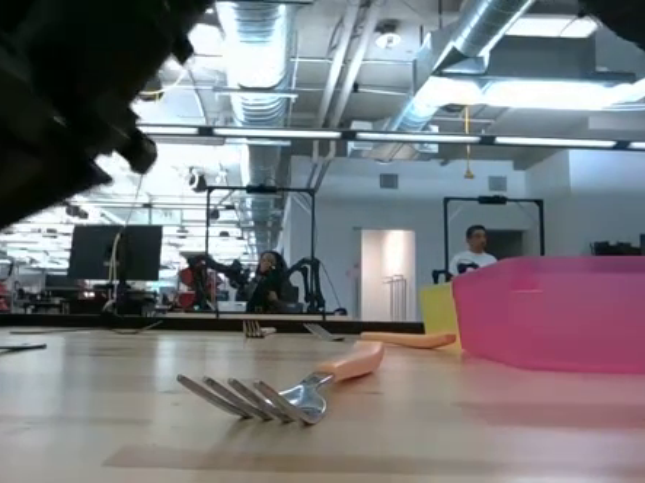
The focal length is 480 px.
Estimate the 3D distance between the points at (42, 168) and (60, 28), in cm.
7.8
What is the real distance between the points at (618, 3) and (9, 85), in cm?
37.2
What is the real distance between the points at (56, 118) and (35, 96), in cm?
9.6
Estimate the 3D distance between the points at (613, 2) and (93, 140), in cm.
34.4
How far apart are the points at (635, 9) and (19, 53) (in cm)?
37.4
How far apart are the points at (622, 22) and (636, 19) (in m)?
0.008
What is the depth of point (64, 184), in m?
0.238
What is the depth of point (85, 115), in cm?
21.4
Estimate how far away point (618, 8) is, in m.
0.318
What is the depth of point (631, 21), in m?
0.322
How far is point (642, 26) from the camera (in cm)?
32.2
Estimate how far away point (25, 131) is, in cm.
18.0
